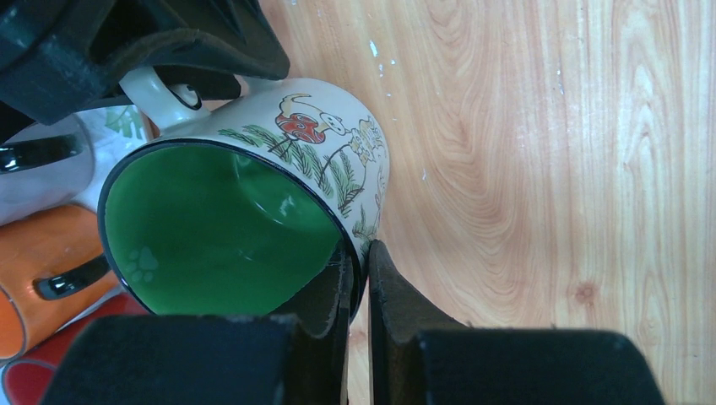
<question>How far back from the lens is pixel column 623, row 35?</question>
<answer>Approximately 17.7 cm.</answer>
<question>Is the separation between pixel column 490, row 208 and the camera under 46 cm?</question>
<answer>Yep.</answer>
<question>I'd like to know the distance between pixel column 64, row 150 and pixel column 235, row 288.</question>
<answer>Approximately 14.6 cm.</answer>
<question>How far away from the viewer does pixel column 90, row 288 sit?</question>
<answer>Approximately 26.9 cm.</answer>
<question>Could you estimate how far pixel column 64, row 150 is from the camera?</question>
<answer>Approximately 21.5 cm.</answer>
